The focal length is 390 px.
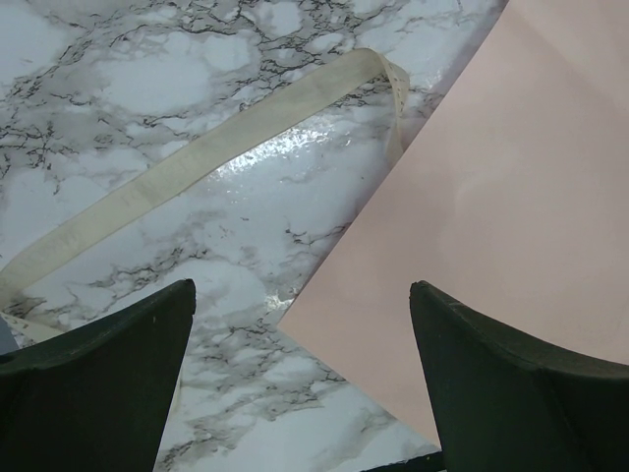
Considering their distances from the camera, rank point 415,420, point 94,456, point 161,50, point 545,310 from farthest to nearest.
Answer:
1. point 415,420
2. point 545,310
3. point 161,50
4. point 94,456

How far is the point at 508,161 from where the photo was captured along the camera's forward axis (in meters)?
0.27

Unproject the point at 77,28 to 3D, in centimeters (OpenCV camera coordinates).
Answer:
(-16.5, -14.6, 26.1)

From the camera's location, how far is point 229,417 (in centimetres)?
32.4

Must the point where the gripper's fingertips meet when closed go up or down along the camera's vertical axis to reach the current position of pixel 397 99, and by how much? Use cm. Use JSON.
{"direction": "up", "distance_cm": 10.8}

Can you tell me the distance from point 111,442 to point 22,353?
1.15 inches

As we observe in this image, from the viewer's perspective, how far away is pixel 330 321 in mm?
301

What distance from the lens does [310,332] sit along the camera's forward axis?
30.3cm

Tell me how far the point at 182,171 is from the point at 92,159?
0.220ft

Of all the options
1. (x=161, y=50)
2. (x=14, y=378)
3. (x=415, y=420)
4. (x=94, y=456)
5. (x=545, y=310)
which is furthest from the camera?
(x=415, y=420)

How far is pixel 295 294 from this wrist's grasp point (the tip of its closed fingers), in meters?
0.15

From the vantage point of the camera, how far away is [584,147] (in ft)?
0.87

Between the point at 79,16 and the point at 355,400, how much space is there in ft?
1.15

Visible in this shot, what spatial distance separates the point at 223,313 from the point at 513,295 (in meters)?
0.22

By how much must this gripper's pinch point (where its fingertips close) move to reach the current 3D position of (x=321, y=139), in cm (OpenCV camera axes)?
(1.0, -9.0, 12.2)

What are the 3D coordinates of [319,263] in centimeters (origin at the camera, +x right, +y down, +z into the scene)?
(0.2, 1.7, 29.2)

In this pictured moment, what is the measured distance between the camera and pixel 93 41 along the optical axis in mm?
263

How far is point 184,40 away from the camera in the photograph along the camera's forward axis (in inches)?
10.26

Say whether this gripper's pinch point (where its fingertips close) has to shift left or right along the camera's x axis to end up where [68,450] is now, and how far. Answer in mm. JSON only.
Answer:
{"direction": "left", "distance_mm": 43}

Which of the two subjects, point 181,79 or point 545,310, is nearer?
point 181,79

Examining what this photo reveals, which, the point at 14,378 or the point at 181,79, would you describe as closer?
the point at 14,378

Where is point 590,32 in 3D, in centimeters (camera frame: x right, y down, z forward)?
(17.7, -13.5, 24.7)

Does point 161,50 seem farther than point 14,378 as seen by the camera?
Yes

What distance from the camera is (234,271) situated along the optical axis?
296 mm

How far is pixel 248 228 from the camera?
11.33 inches

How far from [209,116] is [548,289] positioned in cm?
28.1

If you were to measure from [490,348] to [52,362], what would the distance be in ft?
0.29
